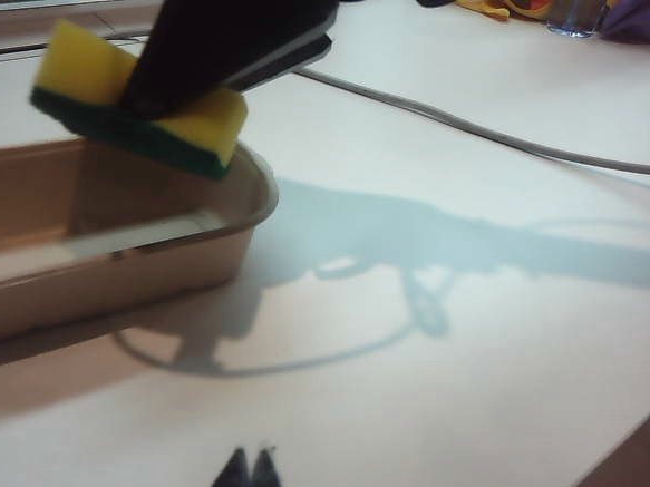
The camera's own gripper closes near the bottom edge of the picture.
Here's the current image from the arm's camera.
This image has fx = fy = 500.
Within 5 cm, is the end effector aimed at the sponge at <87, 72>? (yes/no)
no
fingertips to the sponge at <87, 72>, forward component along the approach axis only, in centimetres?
11.5
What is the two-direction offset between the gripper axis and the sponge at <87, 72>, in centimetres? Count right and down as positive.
[-6.4, -5.4]
